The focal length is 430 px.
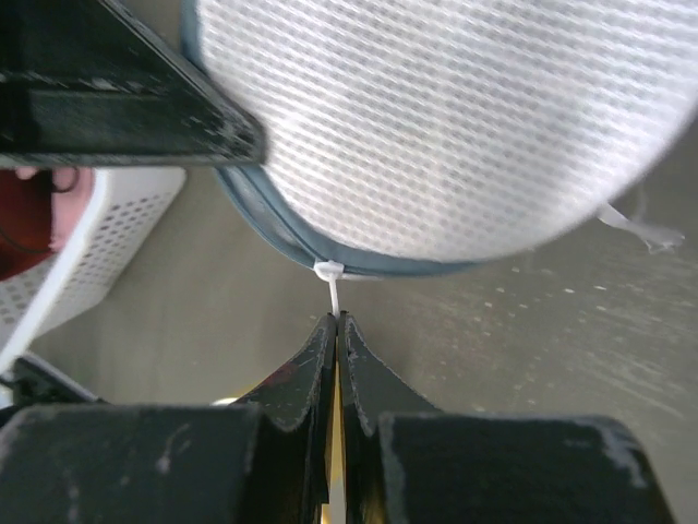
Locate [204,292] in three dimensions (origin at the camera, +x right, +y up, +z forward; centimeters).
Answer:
(-12.7, -2.3, 37.6)

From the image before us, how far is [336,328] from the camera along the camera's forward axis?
12.7cm

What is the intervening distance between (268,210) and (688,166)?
8.33 inches

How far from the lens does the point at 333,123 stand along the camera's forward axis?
14.1 cm

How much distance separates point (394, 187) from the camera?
0.142 m

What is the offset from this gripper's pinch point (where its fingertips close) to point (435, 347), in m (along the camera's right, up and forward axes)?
(0.062, -0.035, 0.138)

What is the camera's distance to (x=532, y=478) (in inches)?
1.20

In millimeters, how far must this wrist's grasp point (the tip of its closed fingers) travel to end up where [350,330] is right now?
24

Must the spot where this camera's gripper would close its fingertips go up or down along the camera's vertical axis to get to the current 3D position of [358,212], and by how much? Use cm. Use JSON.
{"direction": "up", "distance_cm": 3.8}

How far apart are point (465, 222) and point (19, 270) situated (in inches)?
16.00

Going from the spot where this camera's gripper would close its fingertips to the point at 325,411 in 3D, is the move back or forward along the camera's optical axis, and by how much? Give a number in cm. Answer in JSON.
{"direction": "back", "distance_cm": 7.4}

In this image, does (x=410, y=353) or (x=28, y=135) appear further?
(x=410, y=353)

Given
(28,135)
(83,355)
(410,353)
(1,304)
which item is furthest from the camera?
(83,355)

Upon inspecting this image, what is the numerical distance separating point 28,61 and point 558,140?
0.514 ft

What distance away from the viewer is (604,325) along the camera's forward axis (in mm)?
240

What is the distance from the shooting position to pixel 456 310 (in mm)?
277

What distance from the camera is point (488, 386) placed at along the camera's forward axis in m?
0.275

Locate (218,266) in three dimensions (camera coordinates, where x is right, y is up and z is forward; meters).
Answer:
(-0.111, -0.001, 0.365)

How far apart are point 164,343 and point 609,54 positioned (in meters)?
0.407

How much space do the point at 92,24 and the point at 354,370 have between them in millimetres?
124

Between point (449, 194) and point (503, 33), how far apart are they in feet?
0.163

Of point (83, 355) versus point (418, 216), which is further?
point (83, 355)

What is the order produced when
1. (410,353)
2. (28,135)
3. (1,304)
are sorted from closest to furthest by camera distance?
(28,135)
(410,353)
(1,304)

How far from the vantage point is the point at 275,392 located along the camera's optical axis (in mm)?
82

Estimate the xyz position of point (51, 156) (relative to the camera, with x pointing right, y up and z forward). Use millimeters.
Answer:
(-86, 32, 123)

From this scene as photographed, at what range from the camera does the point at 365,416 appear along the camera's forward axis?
6.8 centimetres

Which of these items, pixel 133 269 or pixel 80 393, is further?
pixel 80 393
